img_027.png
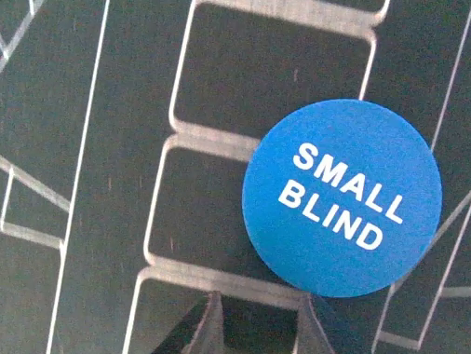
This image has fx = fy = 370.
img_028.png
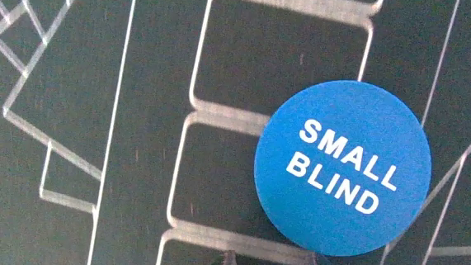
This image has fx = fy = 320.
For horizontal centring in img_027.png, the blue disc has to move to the left.
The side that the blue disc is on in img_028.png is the right.
